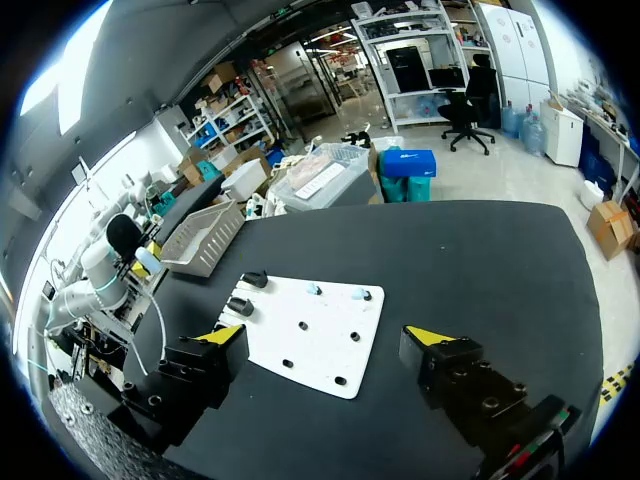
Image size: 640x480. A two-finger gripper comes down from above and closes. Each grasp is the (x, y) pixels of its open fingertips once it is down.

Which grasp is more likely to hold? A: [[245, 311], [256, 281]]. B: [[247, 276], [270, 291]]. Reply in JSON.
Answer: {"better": "B", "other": "finger_hits_object"}

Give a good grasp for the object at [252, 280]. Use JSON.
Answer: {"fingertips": [[242, 284], [276, 279]]}

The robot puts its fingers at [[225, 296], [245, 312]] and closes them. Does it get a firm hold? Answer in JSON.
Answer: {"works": false, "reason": "finger_hits_object"}

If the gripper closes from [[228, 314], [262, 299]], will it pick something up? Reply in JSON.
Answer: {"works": true}

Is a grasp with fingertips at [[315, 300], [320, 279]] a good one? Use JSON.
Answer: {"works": true}

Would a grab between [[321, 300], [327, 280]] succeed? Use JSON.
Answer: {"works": false, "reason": "slips"}

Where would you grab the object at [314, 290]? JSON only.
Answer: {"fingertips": [[311, 300], [317, 280]]}

